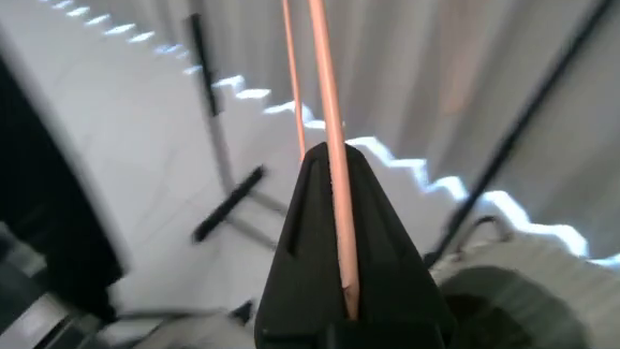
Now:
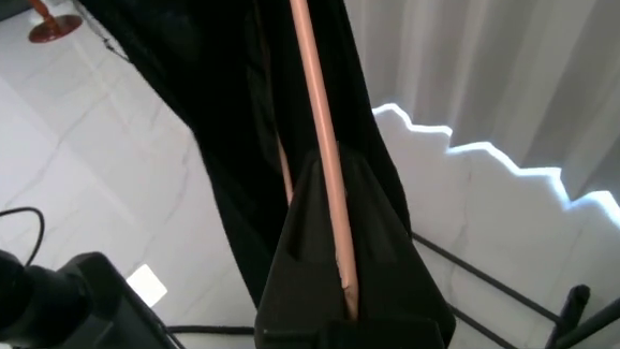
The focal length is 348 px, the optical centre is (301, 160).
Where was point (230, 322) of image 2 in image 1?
[127, 303]
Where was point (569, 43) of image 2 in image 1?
[418, 57]
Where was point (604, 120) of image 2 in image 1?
[446, 120]
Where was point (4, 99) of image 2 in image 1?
out of view
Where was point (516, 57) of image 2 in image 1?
[384, 66]
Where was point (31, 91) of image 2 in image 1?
out of view
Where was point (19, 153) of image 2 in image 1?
out of view
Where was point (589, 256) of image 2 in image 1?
[437, 227]
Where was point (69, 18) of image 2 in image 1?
out of view
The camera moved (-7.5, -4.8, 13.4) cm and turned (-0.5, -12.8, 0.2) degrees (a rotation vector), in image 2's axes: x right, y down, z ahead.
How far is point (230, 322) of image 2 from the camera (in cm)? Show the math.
In image 1: (127, 303)
Lens distortion: small
Without the rotation = (127, 303) rotated by (0.5, 12.8, -0.2) degrees = (217, 289)
Disparity in y = 289 − 322 = -33 px
Pixels from centre = 289 − 160 = 129 px
Depth = (focal length × move down − pixels from centre × move ahead) / disparity = (348 × (-4.8) − 129 × 13.4) / (-33) = (-1670.4 − 1728.6) / (-33) = -3399 / (-33) = 103.0 cm
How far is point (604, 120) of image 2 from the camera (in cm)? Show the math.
In image 1: (446, 120)
Lens distortion: too large to triangulate
Estimated depth ≈ 99.9 cm
